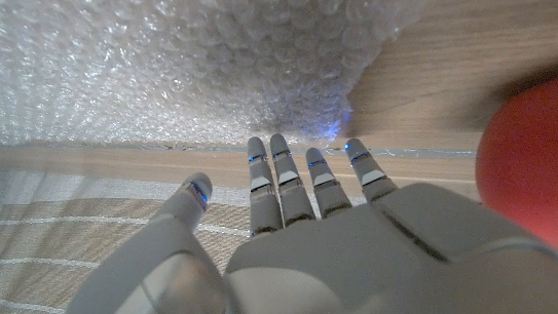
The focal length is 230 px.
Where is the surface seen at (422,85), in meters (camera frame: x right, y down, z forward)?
(0.075, -0.035, 0.131)

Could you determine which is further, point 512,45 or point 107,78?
point 107,78

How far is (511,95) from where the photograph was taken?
0.446 feet

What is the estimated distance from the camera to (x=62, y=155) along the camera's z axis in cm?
38.0

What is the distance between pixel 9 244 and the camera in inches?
24.71

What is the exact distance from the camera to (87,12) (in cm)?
9.2

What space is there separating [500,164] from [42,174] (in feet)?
3.372

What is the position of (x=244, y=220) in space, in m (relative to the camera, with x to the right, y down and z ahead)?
(-0.080, 0.130, 0.499)

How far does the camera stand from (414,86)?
0.132 m

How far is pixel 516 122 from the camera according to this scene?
0.385 feet

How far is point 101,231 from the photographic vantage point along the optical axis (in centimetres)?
56.6

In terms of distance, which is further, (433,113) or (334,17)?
(433,113)

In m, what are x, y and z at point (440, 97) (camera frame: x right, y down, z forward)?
(0.090, -0.031, 0.141)

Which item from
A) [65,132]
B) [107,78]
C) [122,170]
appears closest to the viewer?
[107,78]

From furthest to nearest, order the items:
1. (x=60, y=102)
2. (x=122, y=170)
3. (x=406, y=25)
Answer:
(x=122, y=170), (x=60, y=102), (x=406, y=25)

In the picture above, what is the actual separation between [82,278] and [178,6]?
74.0cm

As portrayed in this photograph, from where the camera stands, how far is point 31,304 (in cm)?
55.6

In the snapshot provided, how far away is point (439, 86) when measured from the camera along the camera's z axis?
131mm

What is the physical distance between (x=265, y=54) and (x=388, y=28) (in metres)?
0.051

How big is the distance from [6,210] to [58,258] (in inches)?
12.13

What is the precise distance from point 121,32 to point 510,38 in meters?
0.164

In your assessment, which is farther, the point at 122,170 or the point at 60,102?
the point at 122,170

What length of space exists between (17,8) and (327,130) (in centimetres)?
18.6
